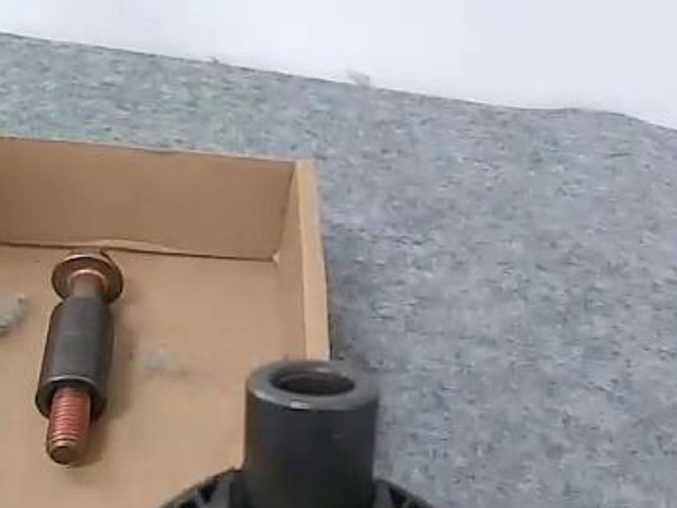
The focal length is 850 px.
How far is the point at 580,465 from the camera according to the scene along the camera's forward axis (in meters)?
0.280

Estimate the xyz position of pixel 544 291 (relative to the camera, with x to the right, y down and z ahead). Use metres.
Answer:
(0.087, 0.016, 0.356)

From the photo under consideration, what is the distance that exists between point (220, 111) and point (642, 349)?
23.4 cm

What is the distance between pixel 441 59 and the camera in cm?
48.0

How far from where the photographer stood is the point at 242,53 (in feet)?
1.594

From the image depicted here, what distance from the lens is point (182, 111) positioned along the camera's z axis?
43.3cm

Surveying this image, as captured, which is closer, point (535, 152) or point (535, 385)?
point (535, 385)

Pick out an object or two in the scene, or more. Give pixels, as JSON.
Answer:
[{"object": "upright black sleeve", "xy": [312, 480]}]

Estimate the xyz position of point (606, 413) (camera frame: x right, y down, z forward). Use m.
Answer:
(0.096, 0.057, 0.302)

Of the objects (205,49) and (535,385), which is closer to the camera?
(535,385)

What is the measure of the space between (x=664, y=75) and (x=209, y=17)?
0.828ft

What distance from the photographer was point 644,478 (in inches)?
10.95

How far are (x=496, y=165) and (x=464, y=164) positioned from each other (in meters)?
0.016

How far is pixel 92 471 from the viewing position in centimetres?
24.4

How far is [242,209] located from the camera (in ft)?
1.036

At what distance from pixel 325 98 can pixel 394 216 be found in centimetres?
9.6

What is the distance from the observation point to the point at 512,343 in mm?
327
